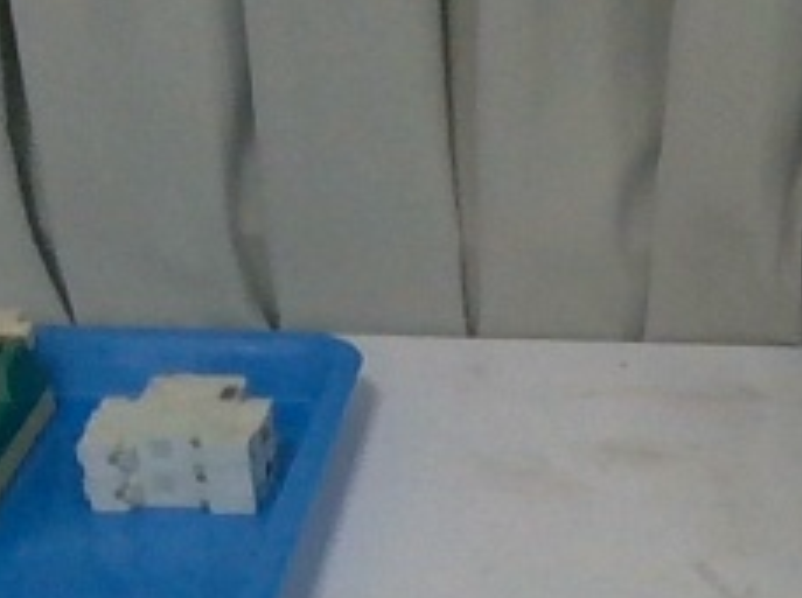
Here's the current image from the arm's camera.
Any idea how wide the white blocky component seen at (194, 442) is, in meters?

0.08 meters.

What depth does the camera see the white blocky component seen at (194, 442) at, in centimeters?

60 centimeters.

